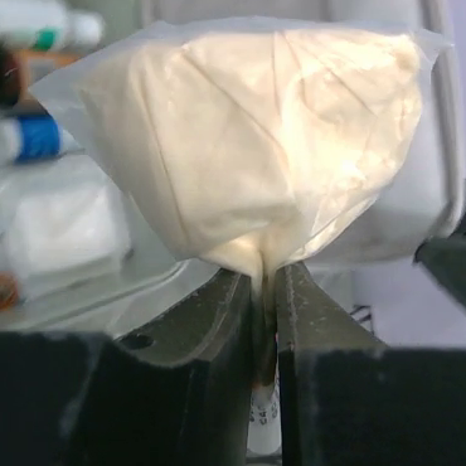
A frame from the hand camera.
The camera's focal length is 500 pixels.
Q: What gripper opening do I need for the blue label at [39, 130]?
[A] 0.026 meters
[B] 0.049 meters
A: [A]
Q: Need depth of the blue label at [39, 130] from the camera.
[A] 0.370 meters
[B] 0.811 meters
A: [A]
